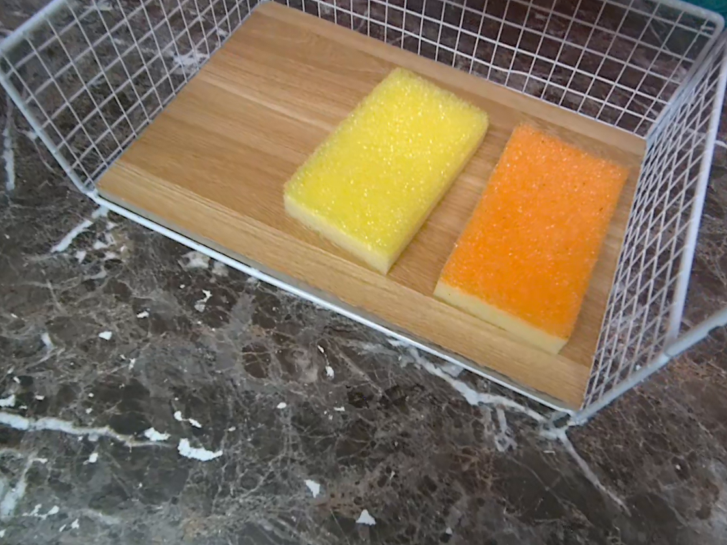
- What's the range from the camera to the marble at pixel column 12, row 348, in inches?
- 8.9 inches
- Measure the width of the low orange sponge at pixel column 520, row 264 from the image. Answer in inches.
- 2.6 inches
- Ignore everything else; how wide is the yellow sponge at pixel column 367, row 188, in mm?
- 71 millimetres
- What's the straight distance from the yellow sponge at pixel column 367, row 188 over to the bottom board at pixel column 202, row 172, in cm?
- 10.3 centimetres
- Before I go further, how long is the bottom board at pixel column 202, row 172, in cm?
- 28.9 centimetres
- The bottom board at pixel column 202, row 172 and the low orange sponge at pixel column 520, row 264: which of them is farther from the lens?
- The bottom board
